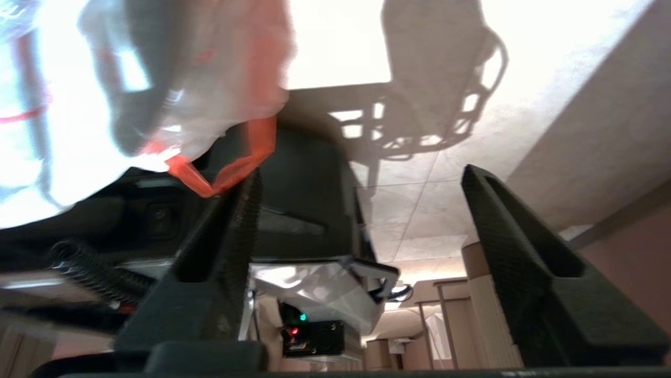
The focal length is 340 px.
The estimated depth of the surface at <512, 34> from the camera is 38.4 centimetres.
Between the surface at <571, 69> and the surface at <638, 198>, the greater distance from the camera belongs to the surface at <638, 198>.
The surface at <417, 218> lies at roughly 79.4 centimetres from the camera.
